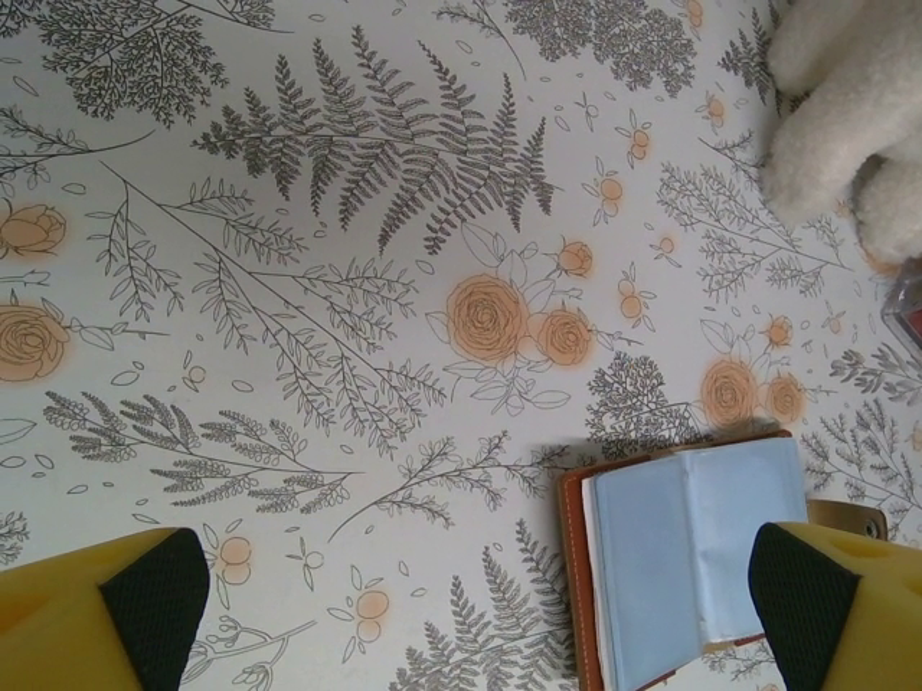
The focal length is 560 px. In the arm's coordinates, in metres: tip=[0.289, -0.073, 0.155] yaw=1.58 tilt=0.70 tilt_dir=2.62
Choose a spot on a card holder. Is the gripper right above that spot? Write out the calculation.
Card holder: at (692, 553)
Going straight down, the gripper lands at: (337, 479)
Error right in the image ≈ 0.170 m
Error up in the image ≈ -0.044 m
Image right, in the arm's axes = (cos(yaw), sin(yaw)) = (cos(1.58), sin(1.58)) = (-0.009, 1.000)
Image up, in the arm's axes = (-sin(yaw), cos(yaw)) = (-1.000, -0.009)
Move = error right · image right + error up · image up = 0.170 · (-0.009, 1.000) + (-0.044) · (-1.000, -0.009) = (0.042, 0.170) m
New position = tip + move = (0.289, -0.073) + (0.042, 0.170) = (0.331, 0.097) m
Distance to move = √(0.042² + 0.170²) = 0.175 m
Lined up (within 0.02 m)? 0.175 ≥ 0.02, so no
